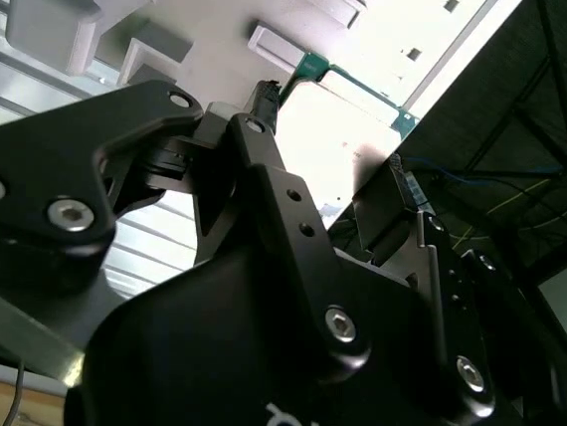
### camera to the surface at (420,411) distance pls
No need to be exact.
Approximately 7 centimeters.

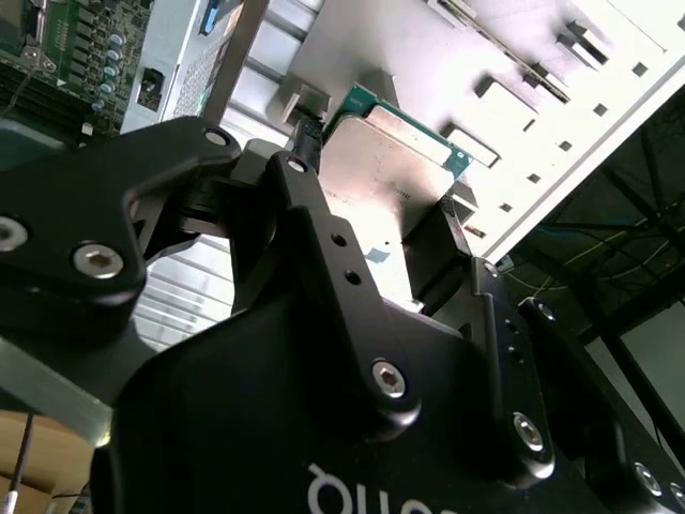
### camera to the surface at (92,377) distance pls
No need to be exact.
Approximately 6 centimeters.

